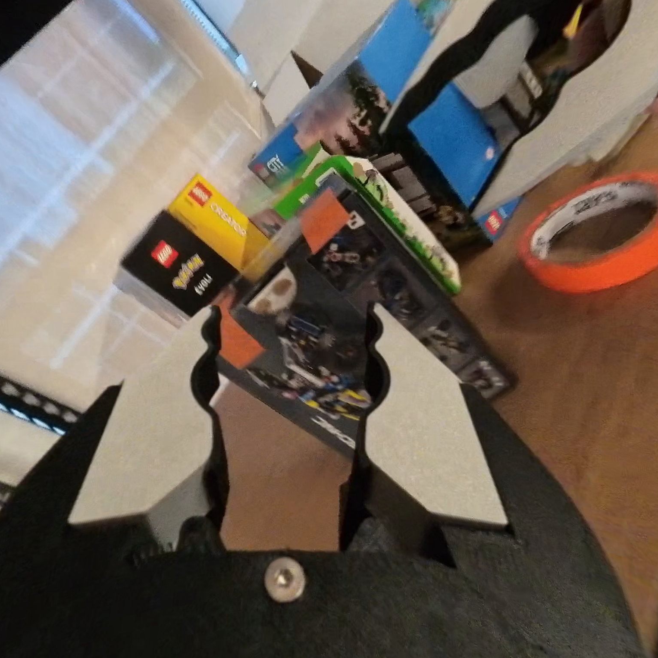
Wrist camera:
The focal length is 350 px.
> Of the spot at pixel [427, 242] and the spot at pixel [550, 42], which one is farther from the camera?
the spot at pixel [427, 242]
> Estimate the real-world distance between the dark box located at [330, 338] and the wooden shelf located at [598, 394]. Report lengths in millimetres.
approximately 170 millimetres
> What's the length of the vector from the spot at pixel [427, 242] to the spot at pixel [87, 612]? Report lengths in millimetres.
approximately 350 millimetres
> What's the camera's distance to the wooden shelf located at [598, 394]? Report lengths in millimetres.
approximately 234 millimetres
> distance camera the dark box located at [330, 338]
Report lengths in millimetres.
approximately 223 millimetres
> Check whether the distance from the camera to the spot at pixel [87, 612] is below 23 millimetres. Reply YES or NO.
NO
